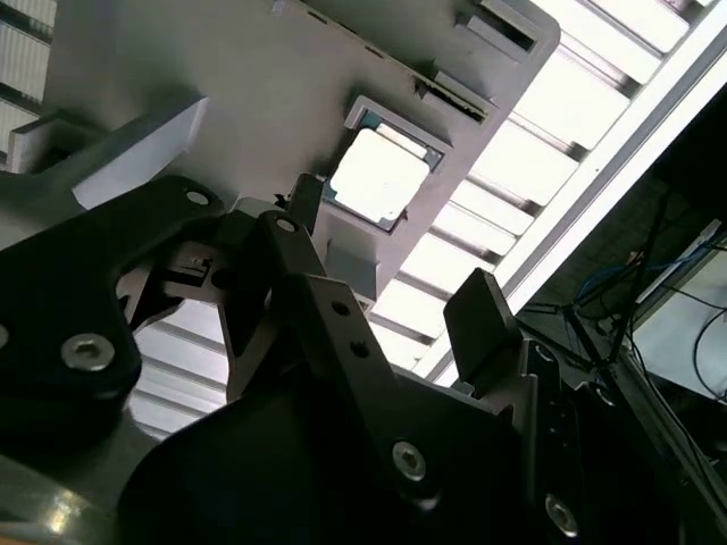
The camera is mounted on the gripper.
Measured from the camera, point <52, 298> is 6.5 cm away.
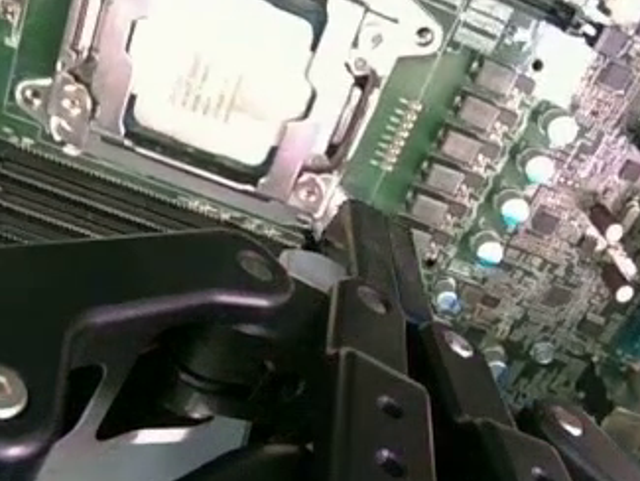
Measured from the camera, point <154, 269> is 10.0 cm away.
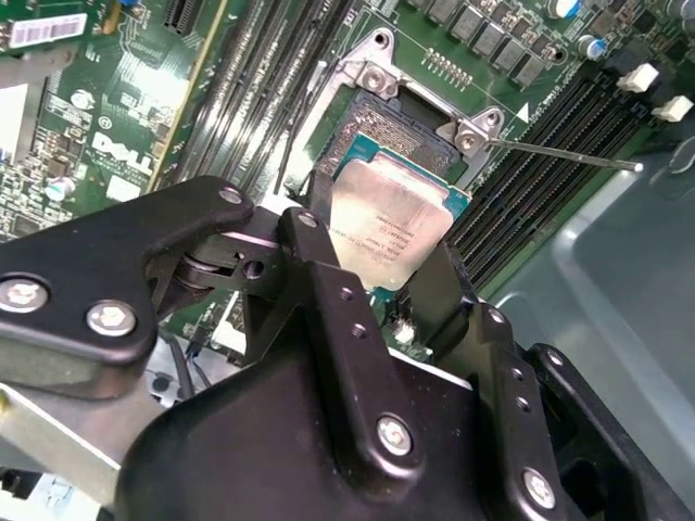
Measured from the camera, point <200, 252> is 9.8 cm away.
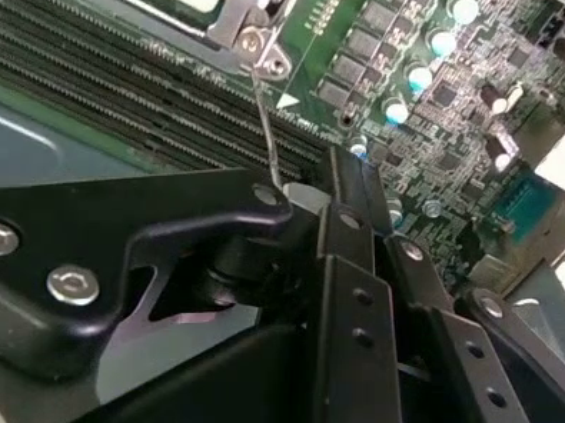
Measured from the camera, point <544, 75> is 19.9 cm away.
